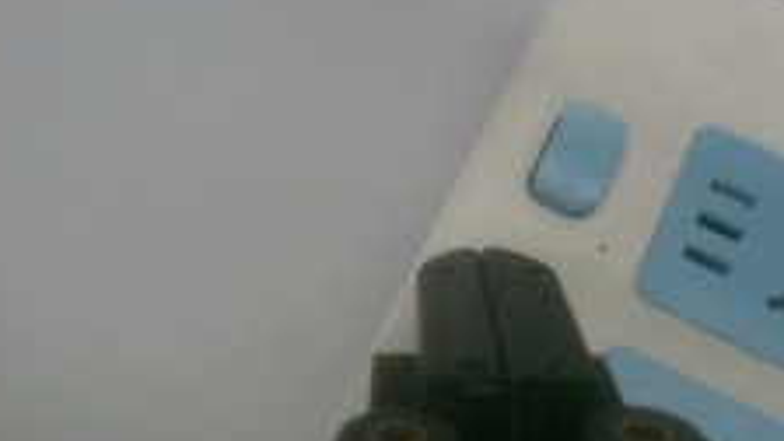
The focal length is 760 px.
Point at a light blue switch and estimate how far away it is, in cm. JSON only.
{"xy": [568, 180], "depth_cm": 12.5}
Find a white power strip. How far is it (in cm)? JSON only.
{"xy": [698, 166], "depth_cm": 12.8}
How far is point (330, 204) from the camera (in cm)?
15.5
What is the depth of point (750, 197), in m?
0.13
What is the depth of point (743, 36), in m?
0.14
